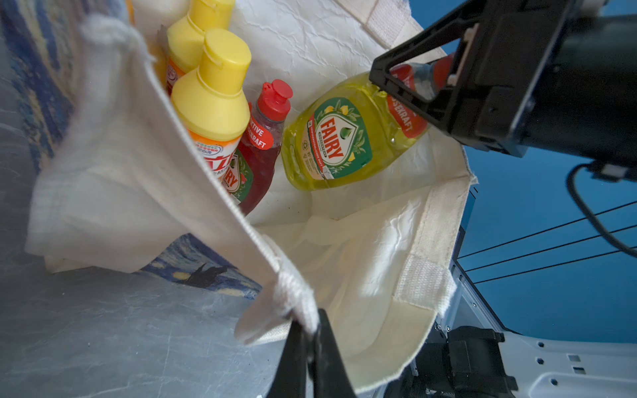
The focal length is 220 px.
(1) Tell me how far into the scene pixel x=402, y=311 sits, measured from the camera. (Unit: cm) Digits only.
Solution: 15.5
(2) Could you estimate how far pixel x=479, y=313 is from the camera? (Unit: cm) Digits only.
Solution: 58.3
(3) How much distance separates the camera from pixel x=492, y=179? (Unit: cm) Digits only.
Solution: 50.9
